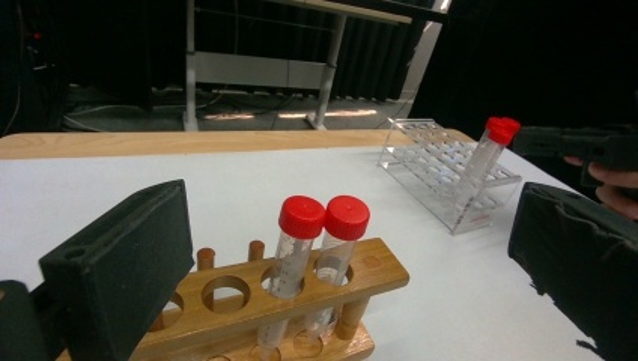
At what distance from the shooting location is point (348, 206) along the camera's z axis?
15.5cm

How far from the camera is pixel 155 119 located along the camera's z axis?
1736 mm

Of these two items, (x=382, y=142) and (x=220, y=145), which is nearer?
(x=220, y=145)

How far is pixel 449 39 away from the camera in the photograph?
1428 mm

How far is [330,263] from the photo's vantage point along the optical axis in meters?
0.168

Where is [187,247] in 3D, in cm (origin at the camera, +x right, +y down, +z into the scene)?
(-3.4, 1.7, 8.3)

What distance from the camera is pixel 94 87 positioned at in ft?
5.693

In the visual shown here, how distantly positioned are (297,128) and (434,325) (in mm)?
1769

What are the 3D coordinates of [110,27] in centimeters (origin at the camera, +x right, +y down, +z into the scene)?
(-90.5, -66.8, 140.7)

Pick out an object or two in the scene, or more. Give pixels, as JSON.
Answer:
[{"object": "wooden rack", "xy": [227, 309]}]

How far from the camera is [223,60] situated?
63.88 inches

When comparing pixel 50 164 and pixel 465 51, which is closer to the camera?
pixel 50 164

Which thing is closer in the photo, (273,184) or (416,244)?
(416,244)

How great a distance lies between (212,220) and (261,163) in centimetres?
12.4

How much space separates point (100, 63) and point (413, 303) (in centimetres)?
180.6

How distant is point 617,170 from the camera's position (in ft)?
0.992

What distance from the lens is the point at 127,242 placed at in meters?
0.061
